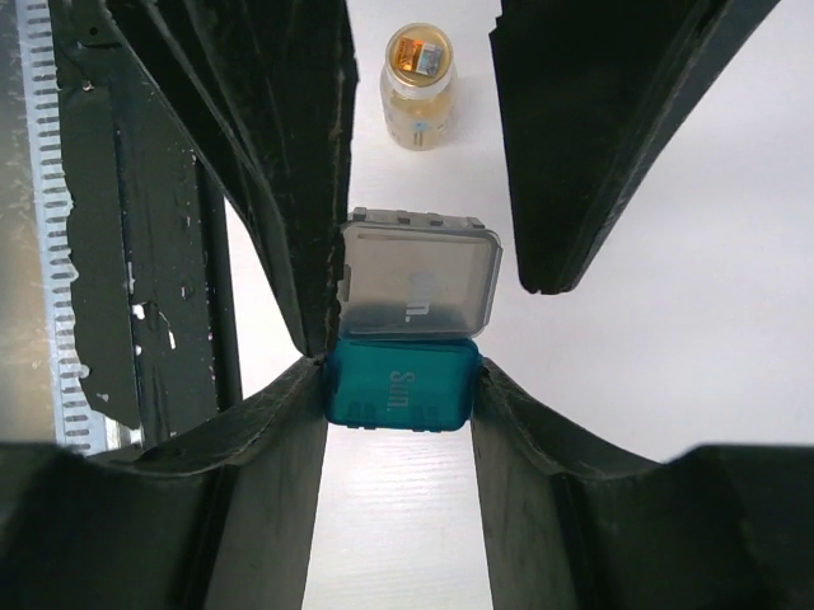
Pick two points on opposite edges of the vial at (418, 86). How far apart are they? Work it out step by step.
True span ≈ 4.6 cm
Endpoints: (380, 86), (455, 86)
Span in pixels = 455 − 380 = 75 px
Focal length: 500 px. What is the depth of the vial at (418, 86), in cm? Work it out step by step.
Distance = focal length × true span / span in pixels = 500 × 4.6 / 75 = 30.7 cm
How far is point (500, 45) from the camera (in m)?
0.12
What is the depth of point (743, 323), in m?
0.37
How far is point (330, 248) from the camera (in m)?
0.08
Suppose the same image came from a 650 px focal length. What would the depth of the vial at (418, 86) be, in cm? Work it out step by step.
Distance = focal length × true span / span in pixels = 650 × 4.6 / 75 = 39.9 cm
